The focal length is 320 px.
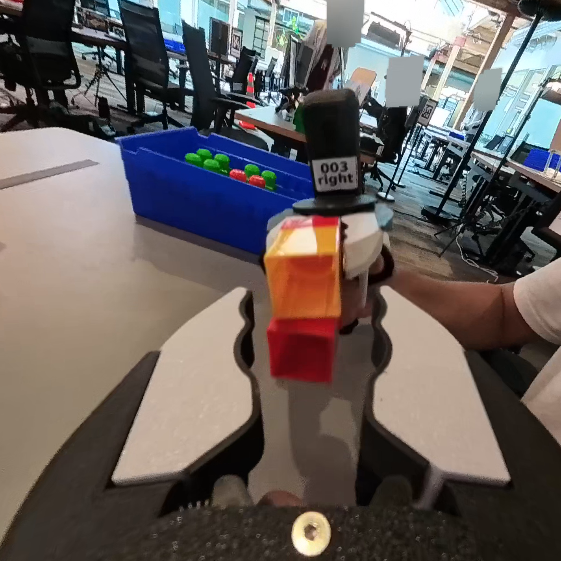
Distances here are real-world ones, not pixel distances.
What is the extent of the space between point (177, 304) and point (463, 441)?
339mm

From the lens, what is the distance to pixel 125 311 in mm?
340

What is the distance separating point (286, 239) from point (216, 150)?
54.3 centimetres

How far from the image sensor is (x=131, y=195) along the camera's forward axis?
0.502m

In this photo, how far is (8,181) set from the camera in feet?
1.726

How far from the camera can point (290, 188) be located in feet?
2.055

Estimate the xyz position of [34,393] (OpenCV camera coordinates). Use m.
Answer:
(-0.178, 0.086, 0.248)

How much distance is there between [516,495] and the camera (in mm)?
49

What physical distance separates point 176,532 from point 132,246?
441 millimetres

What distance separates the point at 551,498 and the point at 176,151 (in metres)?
0.650

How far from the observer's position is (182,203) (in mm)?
483

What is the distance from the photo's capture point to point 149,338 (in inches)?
12.36

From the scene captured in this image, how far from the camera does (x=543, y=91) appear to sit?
2236 millimetres

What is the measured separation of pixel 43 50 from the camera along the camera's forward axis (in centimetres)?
251.5

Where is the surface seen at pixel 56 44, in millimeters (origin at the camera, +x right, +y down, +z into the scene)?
(-1525, -1618, 2618)

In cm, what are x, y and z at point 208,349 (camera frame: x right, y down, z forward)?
(-2.0, 2.1, 9.3)

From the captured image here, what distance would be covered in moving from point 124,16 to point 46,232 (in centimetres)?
364.7
